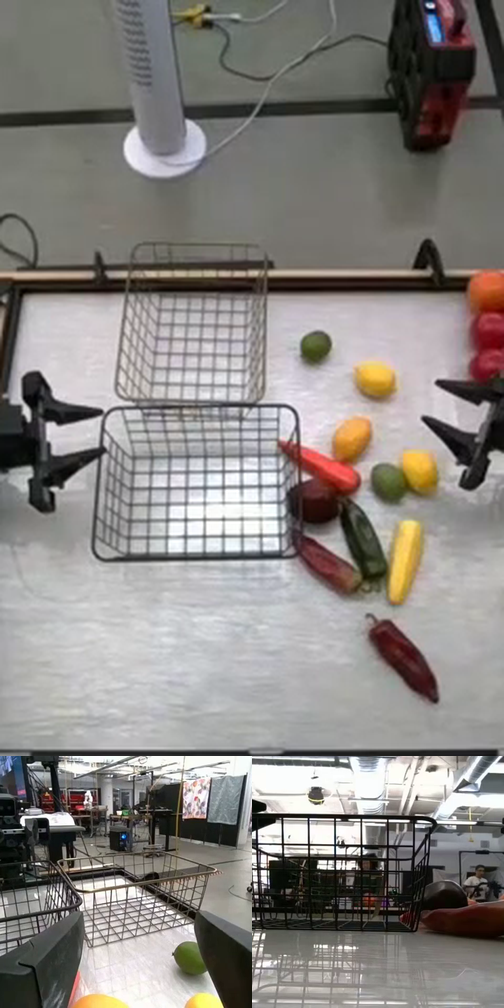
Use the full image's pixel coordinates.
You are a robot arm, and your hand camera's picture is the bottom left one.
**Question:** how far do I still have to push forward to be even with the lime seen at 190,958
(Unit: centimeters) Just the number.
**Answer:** 17.5

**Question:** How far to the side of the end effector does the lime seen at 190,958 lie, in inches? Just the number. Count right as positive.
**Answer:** 3.8

